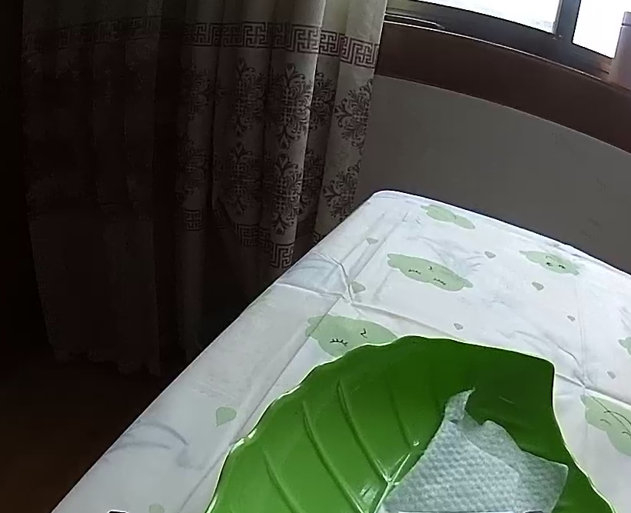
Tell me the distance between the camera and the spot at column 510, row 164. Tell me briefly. Its depth is about 83.3 cm.
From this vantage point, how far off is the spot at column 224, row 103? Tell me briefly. Roughly 85.1 cm from the viewpoint.
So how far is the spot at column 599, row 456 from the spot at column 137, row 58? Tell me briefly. Around 94.6 cm, point to point.
